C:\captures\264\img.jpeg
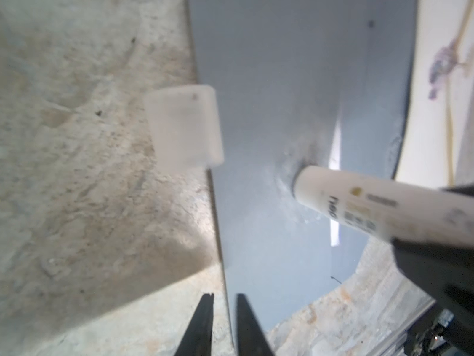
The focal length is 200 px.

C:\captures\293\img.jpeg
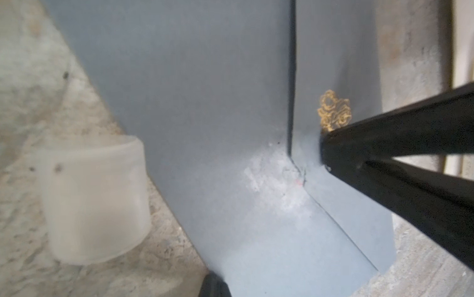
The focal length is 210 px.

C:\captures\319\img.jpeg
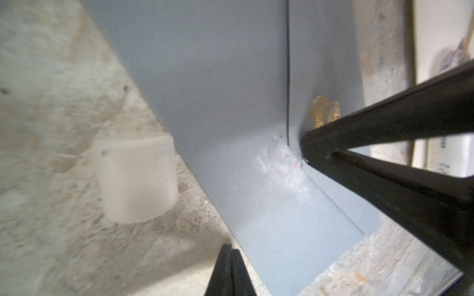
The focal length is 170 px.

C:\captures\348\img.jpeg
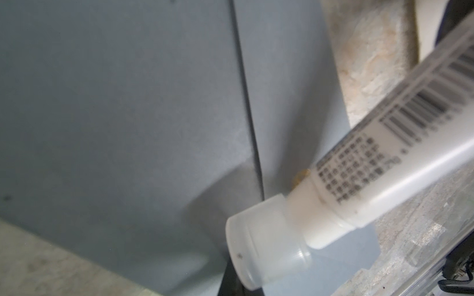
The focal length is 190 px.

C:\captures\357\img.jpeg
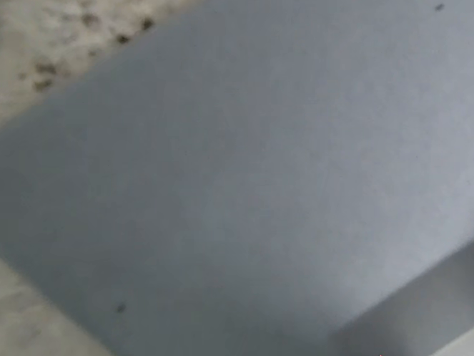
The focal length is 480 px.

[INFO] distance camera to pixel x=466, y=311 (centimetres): 9
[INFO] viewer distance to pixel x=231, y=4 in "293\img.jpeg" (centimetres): 7
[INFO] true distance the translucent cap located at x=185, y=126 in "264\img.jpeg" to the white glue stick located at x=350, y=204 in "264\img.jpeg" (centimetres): 8
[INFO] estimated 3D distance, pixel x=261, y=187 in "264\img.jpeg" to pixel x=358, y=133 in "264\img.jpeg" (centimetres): 8
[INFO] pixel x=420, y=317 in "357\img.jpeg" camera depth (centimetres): 9
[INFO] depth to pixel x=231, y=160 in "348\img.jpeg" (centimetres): 7
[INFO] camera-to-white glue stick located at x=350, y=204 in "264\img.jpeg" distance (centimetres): 9
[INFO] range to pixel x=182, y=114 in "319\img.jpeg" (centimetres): 7
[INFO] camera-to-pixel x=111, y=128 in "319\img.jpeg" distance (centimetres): 7
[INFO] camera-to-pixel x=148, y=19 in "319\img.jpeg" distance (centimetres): 6
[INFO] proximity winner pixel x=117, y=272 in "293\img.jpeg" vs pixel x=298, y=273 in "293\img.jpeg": pixel x=117, y=272 in "293\img.jpeg"
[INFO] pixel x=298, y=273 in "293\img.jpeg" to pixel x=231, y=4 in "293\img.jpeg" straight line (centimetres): 12
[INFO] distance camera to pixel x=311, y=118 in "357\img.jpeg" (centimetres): 7
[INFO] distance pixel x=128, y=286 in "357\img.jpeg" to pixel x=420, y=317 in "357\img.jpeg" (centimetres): 5
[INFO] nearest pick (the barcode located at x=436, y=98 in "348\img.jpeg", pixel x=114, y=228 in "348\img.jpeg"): barcode located at x=436, y=98 in "348\img.jpeg"
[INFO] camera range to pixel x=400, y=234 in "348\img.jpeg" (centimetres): 17
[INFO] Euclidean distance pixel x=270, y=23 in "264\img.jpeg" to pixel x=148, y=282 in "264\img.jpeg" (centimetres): 13
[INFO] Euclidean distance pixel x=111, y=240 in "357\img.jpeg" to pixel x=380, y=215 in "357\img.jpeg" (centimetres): 4
